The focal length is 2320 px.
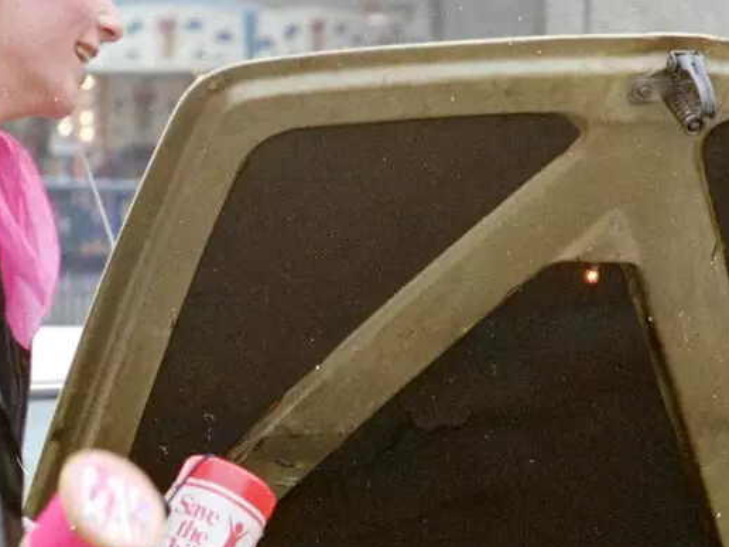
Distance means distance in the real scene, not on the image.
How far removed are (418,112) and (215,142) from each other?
0.24 metres

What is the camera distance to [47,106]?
2511mm

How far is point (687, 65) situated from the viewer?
2.73 m

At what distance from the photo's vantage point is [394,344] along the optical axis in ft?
10.1

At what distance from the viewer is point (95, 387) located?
2.92m

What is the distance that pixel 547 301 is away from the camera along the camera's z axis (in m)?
3.10

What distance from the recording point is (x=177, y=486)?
8.14 feet

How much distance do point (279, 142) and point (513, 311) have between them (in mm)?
512

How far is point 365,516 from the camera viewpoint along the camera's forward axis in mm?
3367

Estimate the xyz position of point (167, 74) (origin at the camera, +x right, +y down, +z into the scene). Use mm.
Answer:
(-1120, -1138, 13588)

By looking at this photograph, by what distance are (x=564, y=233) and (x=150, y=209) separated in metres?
0.55

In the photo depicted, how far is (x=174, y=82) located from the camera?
13.7 metres

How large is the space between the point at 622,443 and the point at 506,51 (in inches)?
33.3

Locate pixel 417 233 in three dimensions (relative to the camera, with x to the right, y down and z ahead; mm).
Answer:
(68, -50, 2971)

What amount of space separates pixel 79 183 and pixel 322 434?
34.7ft

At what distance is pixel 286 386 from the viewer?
3112mm

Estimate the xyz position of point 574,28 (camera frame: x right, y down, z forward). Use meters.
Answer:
(1.01, -1.17, 11.18)

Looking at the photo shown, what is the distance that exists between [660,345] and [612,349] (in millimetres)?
68
